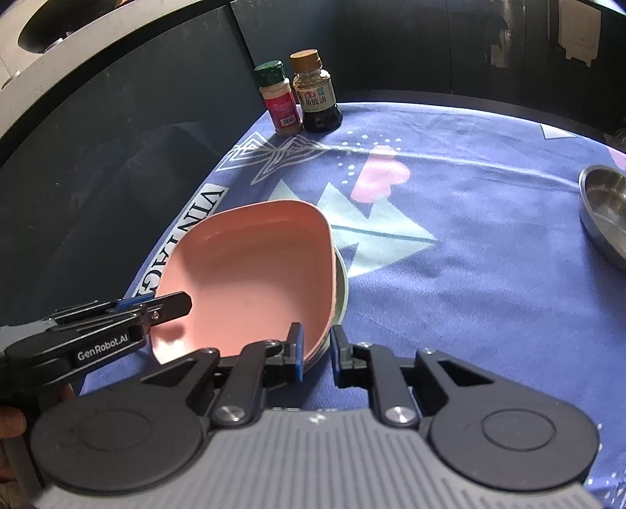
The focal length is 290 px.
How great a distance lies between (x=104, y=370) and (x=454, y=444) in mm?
298

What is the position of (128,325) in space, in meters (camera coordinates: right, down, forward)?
(-0.102, 0.036, 0.134)

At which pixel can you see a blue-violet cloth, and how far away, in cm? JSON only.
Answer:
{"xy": [470, 274], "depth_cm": 19.0}

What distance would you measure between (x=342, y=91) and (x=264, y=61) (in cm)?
48.9

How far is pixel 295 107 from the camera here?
33.6 centimetres

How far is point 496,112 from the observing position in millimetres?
1047

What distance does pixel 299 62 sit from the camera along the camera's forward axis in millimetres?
275

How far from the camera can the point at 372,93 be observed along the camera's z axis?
4.029ft

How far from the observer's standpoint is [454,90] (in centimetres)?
106.9

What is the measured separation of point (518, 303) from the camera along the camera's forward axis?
0.167 m

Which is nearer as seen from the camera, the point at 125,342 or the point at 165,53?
the point at 125,342

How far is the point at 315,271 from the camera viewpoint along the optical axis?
0.182m

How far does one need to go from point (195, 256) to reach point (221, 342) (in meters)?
0.073

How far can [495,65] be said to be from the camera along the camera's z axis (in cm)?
86.1

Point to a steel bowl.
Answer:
(605, 215)

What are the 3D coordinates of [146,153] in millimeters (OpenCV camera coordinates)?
(-261, -167, 377)

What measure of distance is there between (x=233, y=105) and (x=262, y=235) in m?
0.442

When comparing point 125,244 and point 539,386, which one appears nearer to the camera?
point 539,386

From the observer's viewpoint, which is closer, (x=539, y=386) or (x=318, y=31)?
(x=539, y=386)
